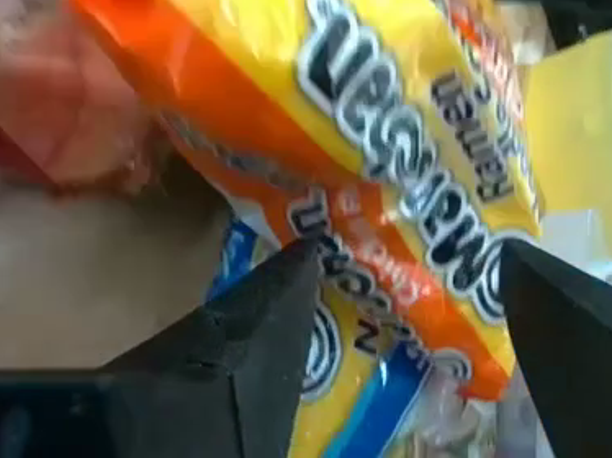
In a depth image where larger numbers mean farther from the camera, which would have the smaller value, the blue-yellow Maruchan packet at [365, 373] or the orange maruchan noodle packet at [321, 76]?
The orange maruchan noodle packet.

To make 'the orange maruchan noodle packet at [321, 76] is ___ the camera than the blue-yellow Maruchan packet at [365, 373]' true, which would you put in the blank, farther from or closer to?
Closer to.

